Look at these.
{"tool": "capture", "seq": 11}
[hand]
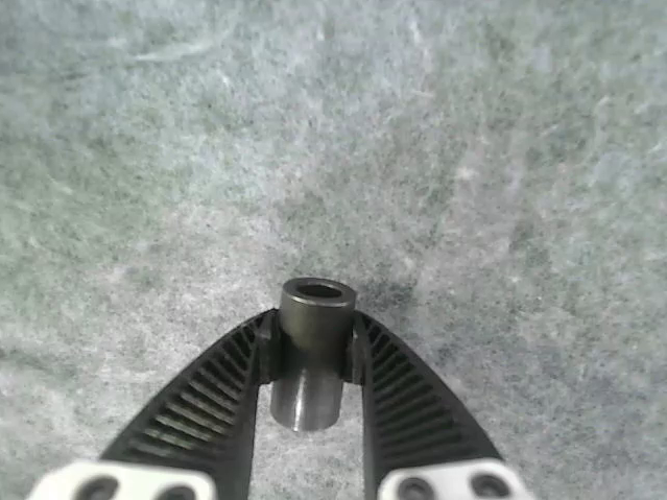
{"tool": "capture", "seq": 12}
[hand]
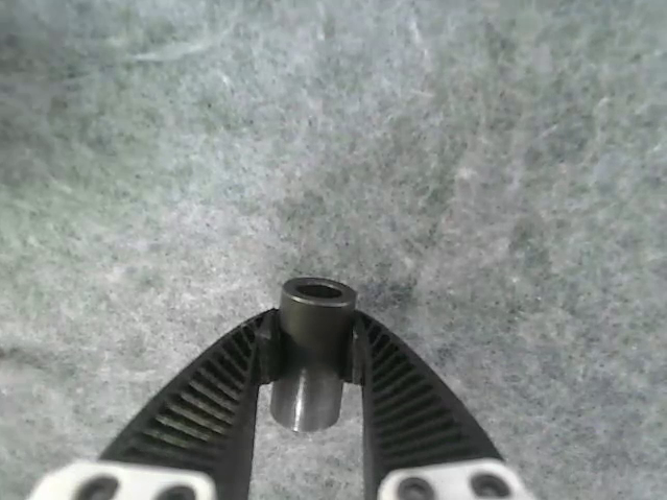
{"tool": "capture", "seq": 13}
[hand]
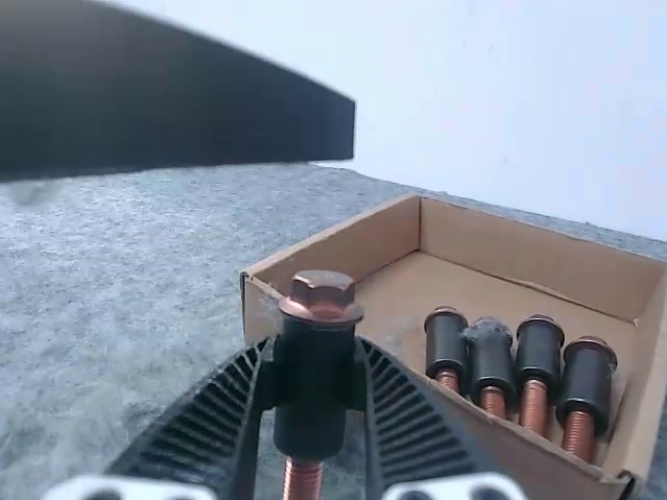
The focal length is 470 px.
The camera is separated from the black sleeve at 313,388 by 10.3 cm.
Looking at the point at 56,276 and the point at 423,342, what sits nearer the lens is the point at 423,342.
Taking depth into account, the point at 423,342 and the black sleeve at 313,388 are 13.1 cm apart.
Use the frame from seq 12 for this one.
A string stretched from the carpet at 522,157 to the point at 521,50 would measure 2.5 cm.
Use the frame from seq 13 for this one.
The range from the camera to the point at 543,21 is 34.0 cm.
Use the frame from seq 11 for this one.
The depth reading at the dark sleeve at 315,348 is 10.9 cm.
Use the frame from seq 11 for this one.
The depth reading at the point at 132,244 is 12.8 cm.
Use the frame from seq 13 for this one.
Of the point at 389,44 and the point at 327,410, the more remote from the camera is the point at 389,44.
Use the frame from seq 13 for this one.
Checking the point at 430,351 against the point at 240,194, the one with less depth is the point at 430,351.
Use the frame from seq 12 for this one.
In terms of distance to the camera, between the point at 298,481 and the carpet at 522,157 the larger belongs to the point at 298,481.
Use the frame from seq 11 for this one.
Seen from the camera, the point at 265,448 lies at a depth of 13.9 cm.
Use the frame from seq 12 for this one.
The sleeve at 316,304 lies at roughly 10.7 cm from the camera.
